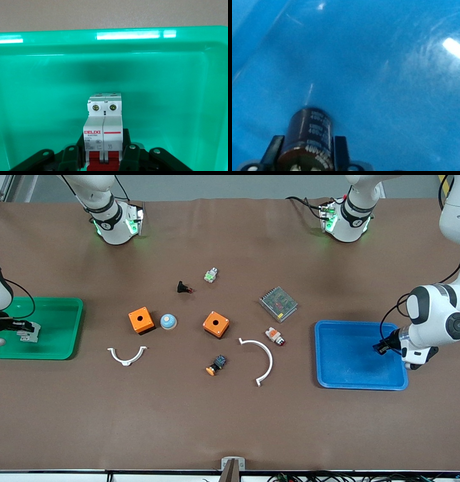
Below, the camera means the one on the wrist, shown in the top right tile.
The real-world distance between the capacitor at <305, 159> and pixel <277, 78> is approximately 5.7 cm.
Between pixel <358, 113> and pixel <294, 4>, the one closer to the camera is pixel <294, 4>.
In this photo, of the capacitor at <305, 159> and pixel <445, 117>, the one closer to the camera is the capacitor at <305, 159>.
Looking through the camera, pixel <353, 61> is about 15.6 cm away.
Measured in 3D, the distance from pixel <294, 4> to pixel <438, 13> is 8.4 cm.
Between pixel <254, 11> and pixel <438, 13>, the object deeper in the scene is pixel <438, 13>.
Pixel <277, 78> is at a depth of 15.7 cm.
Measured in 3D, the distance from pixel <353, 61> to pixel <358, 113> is 3.6 cm.
